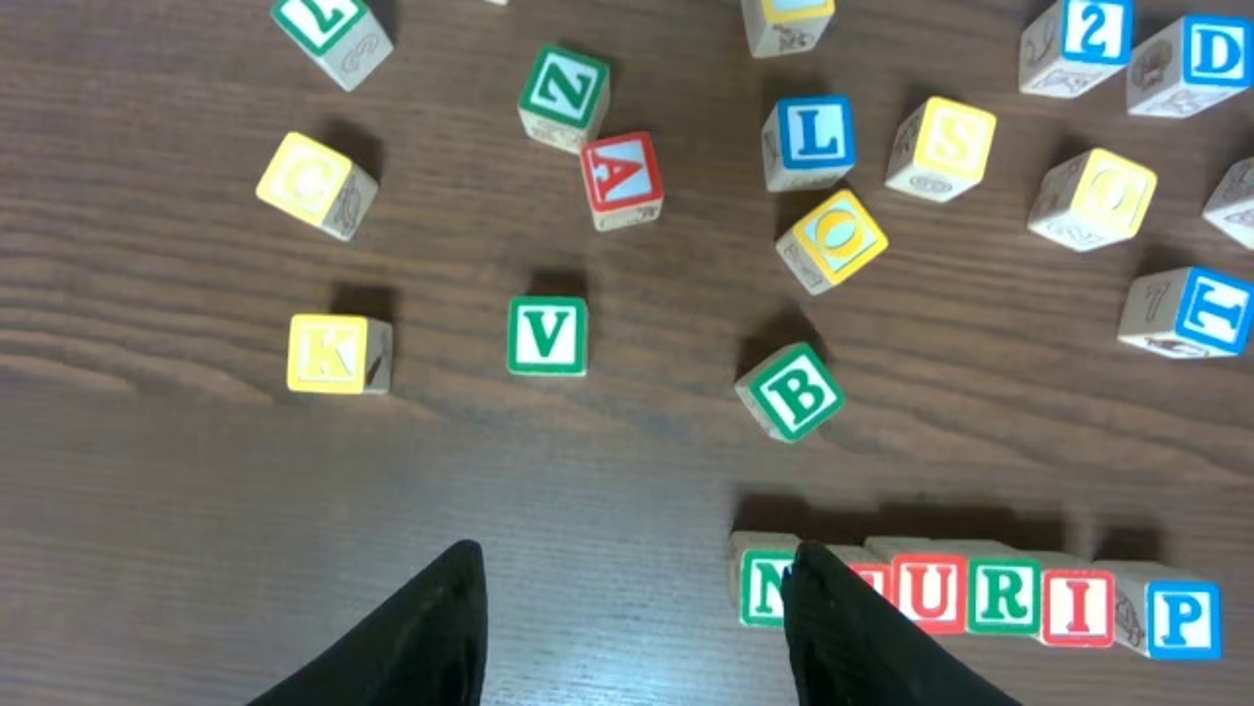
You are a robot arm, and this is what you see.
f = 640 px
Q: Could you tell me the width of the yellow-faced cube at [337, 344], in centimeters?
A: 3.8 centimeters.
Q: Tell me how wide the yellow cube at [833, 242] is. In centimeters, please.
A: 3.7 centimeters.
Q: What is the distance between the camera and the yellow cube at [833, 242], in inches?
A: 10.1 inches.
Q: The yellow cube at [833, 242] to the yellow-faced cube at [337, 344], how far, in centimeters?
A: 20.1 centimeters.
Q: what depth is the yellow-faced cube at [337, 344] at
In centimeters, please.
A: 24.8 centimeters.
